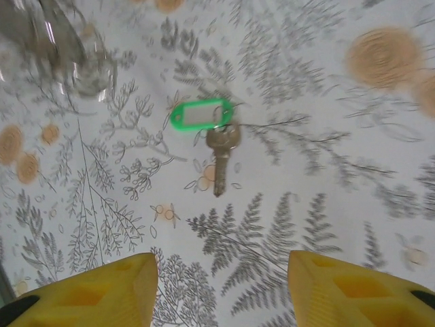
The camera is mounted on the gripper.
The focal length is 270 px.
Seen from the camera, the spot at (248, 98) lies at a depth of 186 millimetres.
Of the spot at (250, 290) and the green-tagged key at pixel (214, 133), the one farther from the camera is the green-tagged key at pixel (214, 133).
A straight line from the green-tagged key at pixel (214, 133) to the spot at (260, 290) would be 106 millimetres long.
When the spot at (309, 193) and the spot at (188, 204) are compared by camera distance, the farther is the spot at (188, 204).
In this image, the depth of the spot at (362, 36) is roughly 168 millimetres.
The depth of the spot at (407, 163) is 148 millimetres.
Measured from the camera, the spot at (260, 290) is 161 millimetres away.
